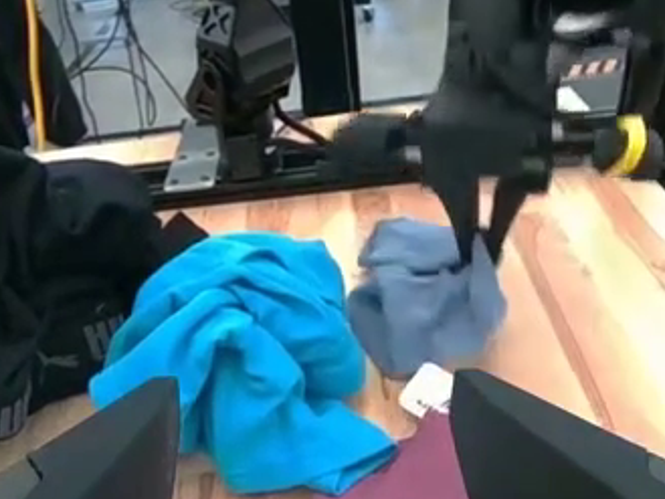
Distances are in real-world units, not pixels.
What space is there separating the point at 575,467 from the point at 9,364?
371 millimetres

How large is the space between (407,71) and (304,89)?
6.196 feet

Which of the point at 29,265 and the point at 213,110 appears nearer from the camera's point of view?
the point at 29,265

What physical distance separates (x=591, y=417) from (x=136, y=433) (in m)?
0.368

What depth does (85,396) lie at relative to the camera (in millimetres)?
435

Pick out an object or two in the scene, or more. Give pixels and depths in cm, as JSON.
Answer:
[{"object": "tag", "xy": [423, 388], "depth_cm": 41.4}, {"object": "grey-blue cloth", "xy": [423, 304], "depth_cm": 43.1}]

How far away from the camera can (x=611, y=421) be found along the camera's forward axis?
38.8cm

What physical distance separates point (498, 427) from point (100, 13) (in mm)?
3619

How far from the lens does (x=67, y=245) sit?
1.327 ft

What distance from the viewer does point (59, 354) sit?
1.368 ft

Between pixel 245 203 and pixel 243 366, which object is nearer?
pixel 243 366

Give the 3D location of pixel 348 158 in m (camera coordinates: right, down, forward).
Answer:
(0.009, -0.056, 0.416)

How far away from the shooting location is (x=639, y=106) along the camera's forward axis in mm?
610

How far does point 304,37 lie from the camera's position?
1053 mm

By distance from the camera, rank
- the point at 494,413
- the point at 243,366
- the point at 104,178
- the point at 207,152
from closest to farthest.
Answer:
the point at 494,413 < the point at 243,366 < the point at 104,178 < the point at 207,152

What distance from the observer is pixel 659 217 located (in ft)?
1.833

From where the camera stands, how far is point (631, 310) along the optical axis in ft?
1.534

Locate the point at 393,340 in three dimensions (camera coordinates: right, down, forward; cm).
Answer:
(3.8, 6.0, 43.1)
